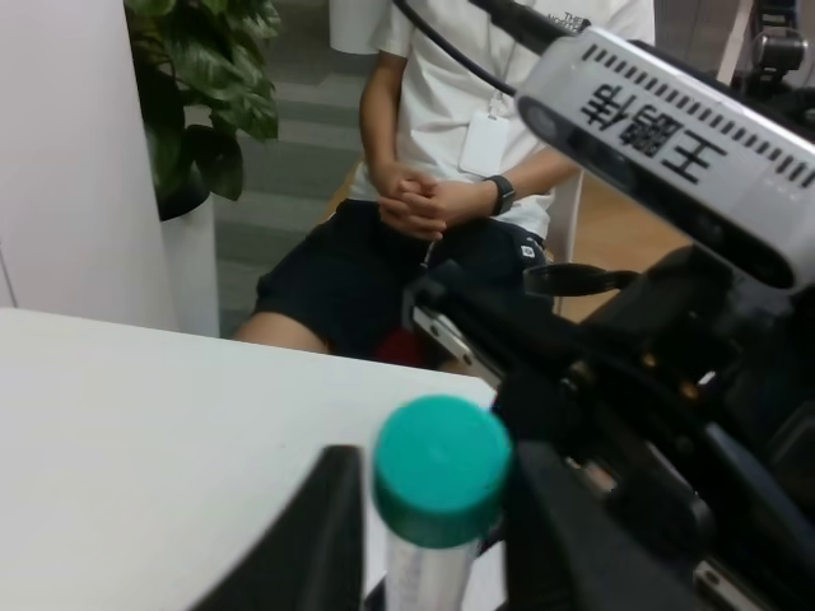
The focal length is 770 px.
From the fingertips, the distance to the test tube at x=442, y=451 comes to 1.4 cm.
